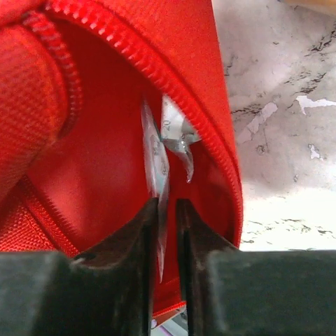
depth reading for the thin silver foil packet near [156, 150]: 12.1 centimetres
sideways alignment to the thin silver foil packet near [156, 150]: 0.4 centimetres to the left
